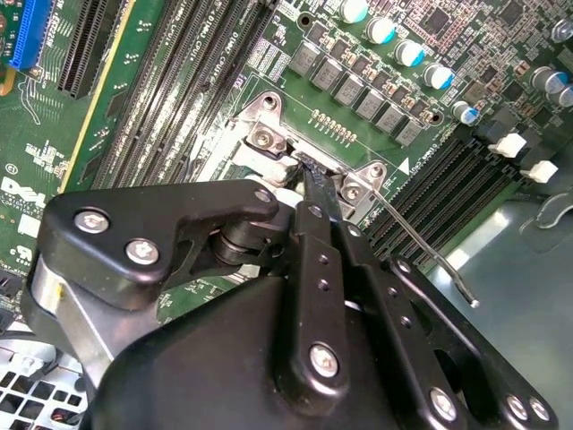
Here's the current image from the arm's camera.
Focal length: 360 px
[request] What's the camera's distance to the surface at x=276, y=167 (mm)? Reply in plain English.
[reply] Somewhere near 152mm.
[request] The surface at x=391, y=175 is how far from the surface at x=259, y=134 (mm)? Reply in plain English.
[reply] Around 63mm, point to point.
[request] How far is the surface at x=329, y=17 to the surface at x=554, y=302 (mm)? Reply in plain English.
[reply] I get 138mm.
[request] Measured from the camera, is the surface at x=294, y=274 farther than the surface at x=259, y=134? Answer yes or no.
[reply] no
